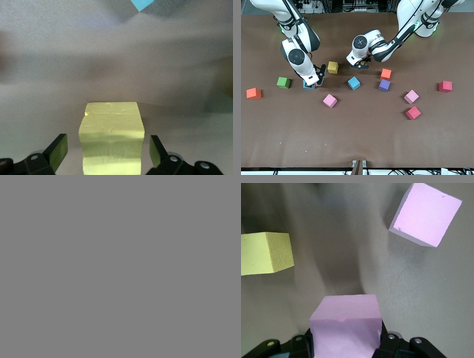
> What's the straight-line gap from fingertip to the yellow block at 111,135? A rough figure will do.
5 centimetres
